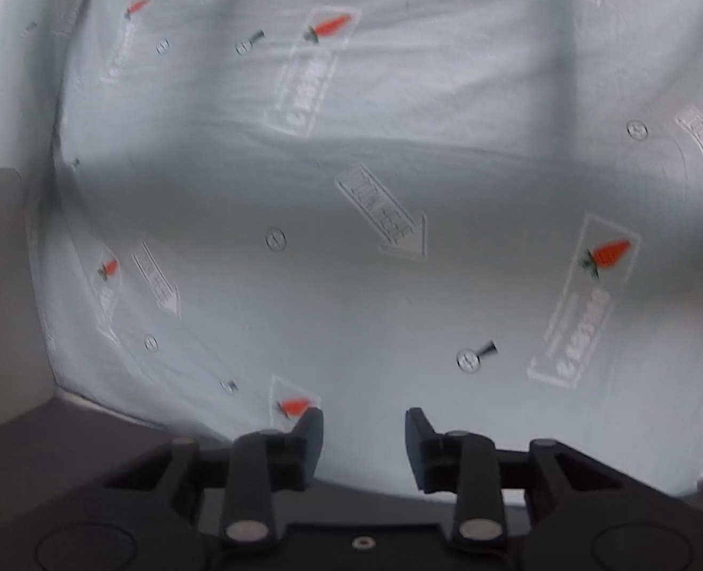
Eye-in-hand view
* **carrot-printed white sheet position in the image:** [412, 188]
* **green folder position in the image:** No green folder visible
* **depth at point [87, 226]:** 702 millimeters
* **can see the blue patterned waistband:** No
